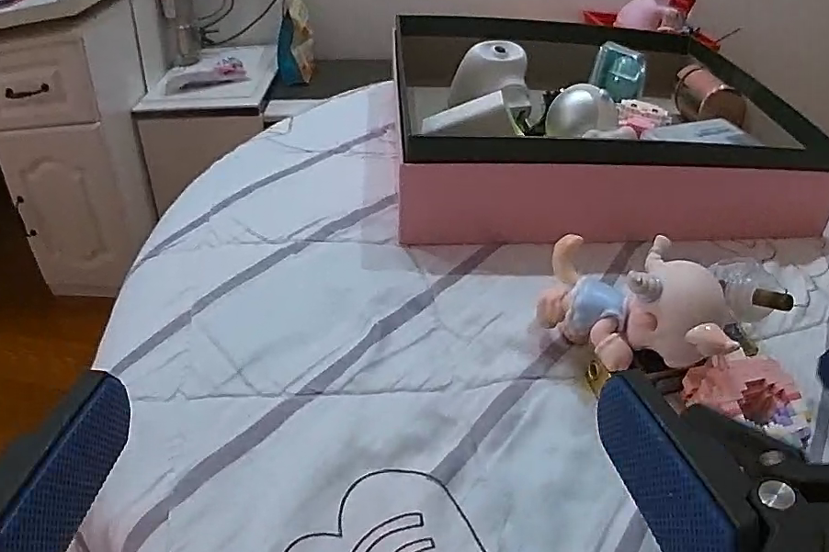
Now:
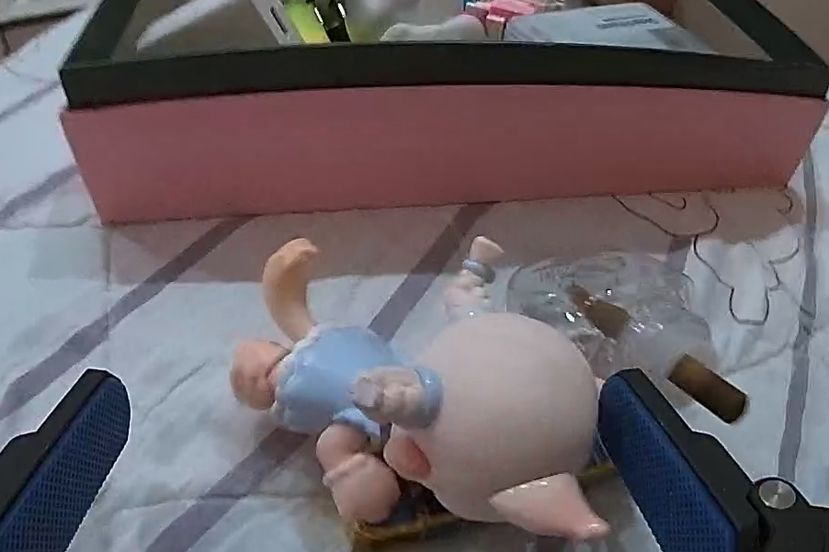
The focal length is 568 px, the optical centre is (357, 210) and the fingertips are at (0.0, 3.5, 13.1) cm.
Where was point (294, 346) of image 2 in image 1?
[573, 285]
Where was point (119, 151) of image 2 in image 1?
[433, 191]
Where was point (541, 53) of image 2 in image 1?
[676, 146]
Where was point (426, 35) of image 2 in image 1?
[608, 136]
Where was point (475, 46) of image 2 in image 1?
[641, 142]
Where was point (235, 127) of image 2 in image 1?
[508, 182]
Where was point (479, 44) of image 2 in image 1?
[643, 141]
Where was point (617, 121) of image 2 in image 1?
[715, 188]
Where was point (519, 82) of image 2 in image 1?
[663, 164]
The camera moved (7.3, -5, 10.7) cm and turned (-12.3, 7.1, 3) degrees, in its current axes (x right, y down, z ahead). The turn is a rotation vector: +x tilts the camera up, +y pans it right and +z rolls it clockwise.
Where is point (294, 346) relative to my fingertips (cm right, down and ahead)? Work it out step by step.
Same point in image 1: (573, 285)
Lens distortion: too large to triangulate
Depth: about 11.8 cm
Right of the camera = (x - centre x) * depth / focal length = (294 - 357) * 11.8 / 568 = -1.3 cm
Down from the camera = (y - centre y) * depth / focal length = (346 - 210) * 11.8 / 568 = 2.8 cm
Offset = (right, down, depth) - fingertips = (-1.3, 2.8, 11.8) - (0.0, 3.5, 13.1) = (-1.3, -0.7, -1.3) cm
Between the fingers? yes
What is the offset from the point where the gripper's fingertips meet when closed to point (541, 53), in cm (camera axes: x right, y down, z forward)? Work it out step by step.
Same point in image 1: (676, 146)
Lens distortion: too large to triangulate
Depth: about 15.0 cm
Right of the camera: about 5.2 cm
Down from the camera: about -4.4 cm
Offset = (right, down, depth) - fingertips = (5.2, -4.4, 15.0) - (0.0, 3.5, 13.1) = (5.2, -7.9, 1.9) cm
Between the fingers? no
